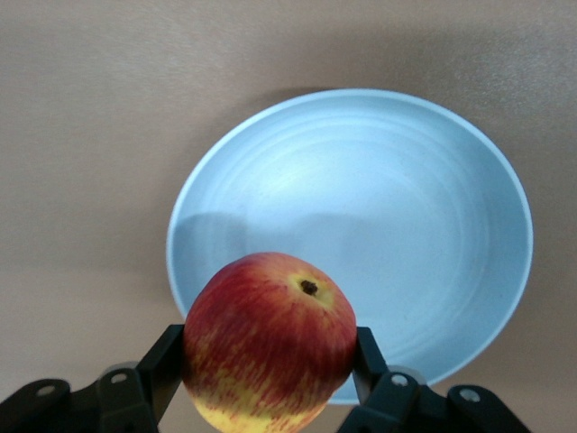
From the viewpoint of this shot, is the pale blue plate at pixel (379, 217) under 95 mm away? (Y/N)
N
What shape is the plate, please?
The plate is round.
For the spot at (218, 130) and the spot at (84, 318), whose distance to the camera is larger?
the spot at (84, 318)
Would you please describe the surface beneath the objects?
It is a plain, smooth surface in a brownish-beige colour.
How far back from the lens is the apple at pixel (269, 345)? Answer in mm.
approximately 120 mm
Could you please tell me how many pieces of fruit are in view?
There is one piece of fruit in view.
